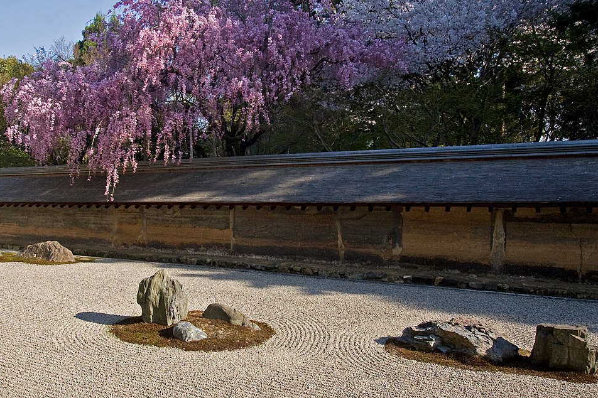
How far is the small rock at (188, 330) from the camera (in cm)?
486.3
